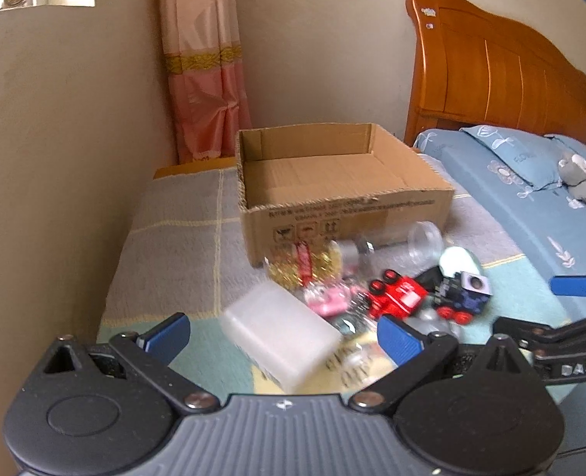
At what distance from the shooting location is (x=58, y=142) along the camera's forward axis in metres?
0.26

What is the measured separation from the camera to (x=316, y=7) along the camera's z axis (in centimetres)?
82.5

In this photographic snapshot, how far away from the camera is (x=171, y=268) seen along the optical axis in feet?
1.00

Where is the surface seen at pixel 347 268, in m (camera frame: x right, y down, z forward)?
(0.053, 0.029, 0.276)

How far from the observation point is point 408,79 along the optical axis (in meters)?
1.05

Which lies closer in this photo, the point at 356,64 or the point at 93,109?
the point at 93,109

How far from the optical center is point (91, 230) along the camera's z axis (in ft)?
1.14

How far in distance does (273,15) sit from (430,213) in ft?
3.21

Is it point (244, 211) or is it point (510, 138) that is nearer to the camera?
point (244, 211)

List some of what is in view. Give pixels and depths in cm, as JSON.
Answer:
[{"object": "white plastic case", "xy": [282, 336], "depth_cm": 20.8}]

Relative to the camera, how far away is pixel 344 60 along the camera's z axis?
982 millimetres

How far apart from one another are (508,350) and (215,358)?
0.733 ft

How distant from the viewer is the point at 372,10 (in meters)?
0.84

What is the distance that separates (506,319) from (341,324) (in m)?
0.15

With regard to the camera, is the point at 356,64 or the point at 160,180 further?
the point at 356,64

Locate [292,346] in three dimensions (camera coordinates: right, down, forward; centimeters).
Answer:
(0.0, 8.0, 20.2)

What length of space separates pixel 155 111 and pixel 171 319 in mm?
700

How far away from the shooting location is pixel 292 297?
0.24m
